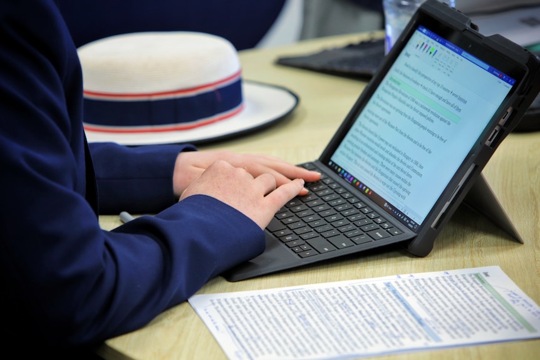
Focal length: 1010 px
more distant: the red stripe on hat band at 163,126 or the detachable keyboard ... The red stripe on hat band.
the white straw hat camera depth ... 1.21 metres.
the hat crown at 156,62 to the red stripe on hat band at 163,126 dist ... 0.08 metres.
